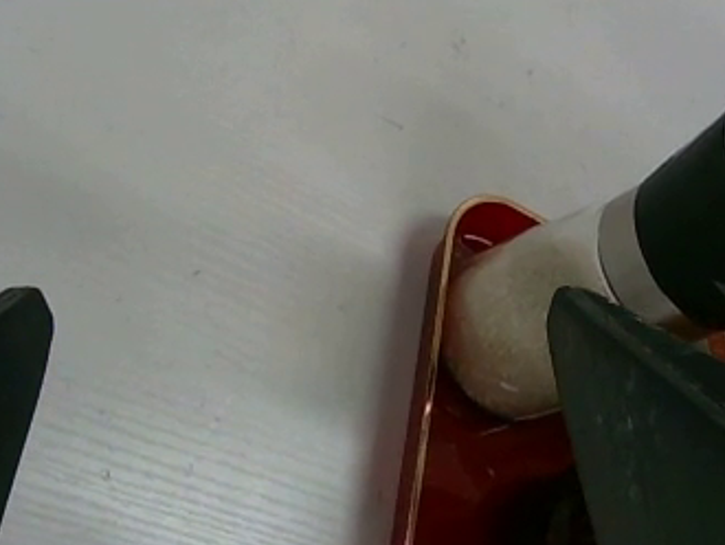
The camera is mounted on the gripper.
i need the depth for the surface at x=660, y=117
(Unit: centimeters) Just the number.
45.7

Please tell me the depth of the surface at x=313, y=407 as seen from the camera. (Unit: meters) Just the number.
0.278

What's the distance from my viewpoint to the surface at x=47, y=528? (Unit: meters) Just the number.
0.222

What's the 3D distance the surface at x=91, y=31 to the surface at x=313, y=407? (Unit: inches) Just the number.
5.8

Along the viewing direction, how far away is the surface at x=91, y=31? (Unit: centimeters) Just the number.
28.2

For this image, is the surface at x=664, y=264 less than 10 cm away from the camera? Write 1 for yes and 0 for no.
0

